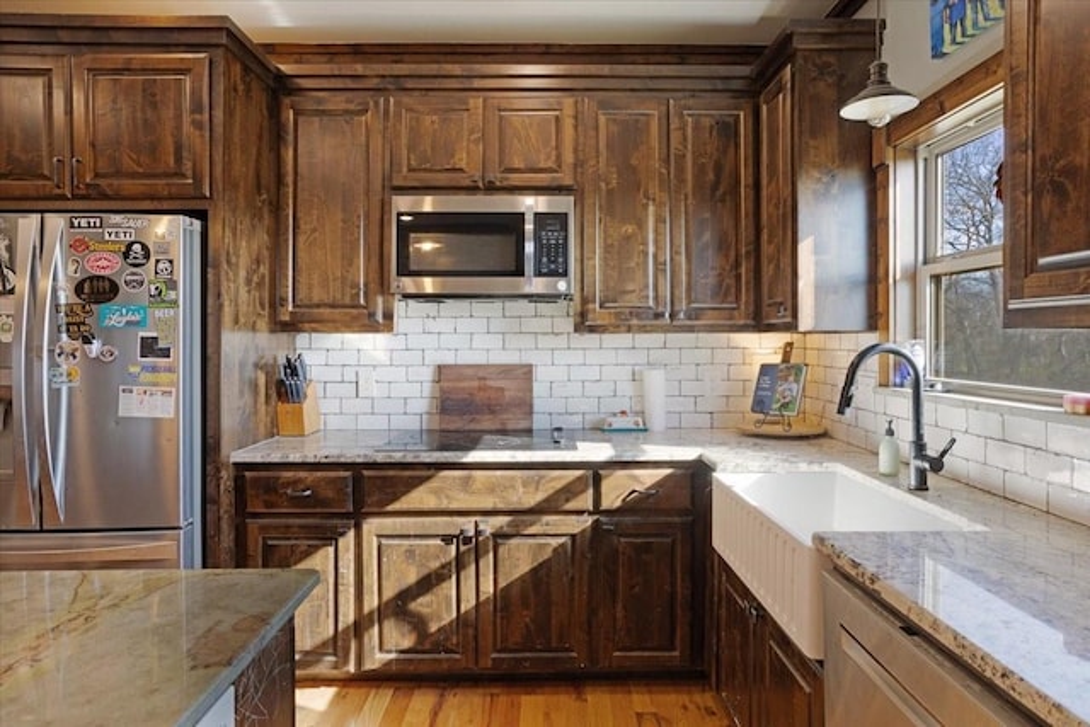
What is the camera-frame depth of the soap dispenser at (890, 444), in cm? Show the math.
Opposite edges: (889, 419), (889, 477)
Real span across the line of sight ≈ 17.5 cm
Apparent span = 477 − 419 = 58 px
Focal length ≈ 690 px
Distance from the camera = focal length × real span / apparent span = 690 × 17.5 / 58 = 208.2 cm
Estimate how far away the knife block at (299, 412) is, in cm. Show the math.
Opposite edges: (309, 382), (309, 435)
Real span across the line of sight ≈ 23.3 cm
Apparent span = 435 − 382 = 53 px
Distance from the camera = focal length × real span / apparent span = 690 × 23.3 / 53 = 303.3 cm
